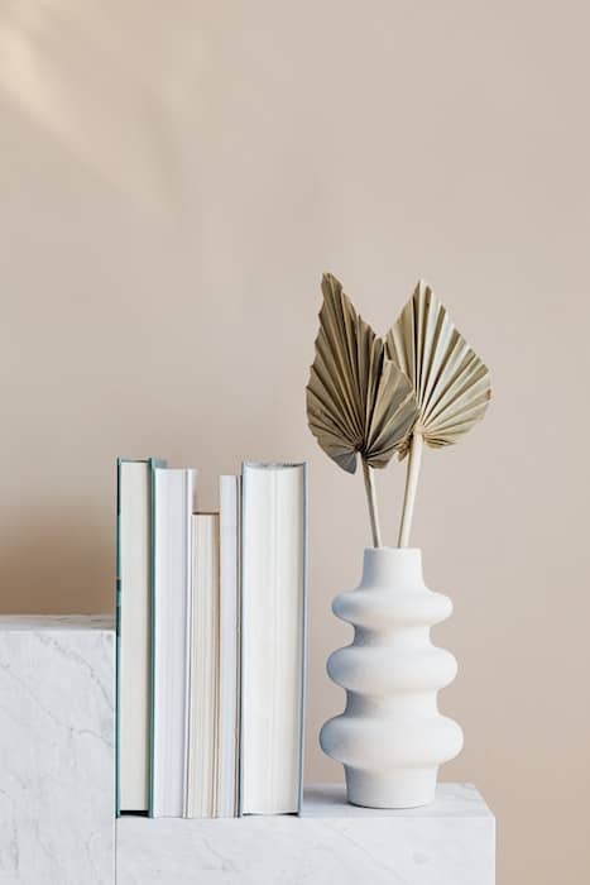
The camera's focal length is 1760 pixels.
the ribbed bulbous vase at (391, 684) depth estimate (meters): 1.19
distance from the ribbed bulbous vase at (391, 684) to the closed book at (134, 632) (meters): 0.18
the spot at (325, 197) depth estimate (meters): 1.41
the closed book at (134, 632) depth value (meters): 1.18
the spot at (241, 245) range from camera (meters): 1.40
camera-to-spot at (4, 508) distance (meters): 1.39
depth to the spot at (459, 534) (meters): 1.40
